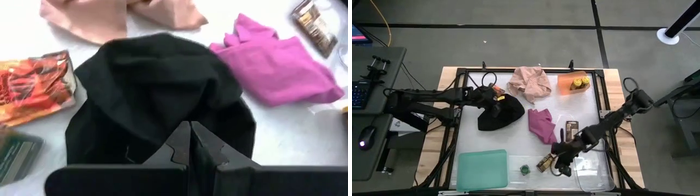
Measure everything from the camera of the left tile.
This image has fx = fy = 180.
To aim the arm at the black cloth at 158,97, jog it 26mm to the left and 2mm up.
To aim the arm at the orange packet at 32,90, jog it 159mm to the left and 3mm up.
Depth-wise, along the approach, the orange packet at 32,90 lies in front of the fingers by 77mm.
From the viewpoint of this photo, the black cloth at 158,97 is 160mm away.
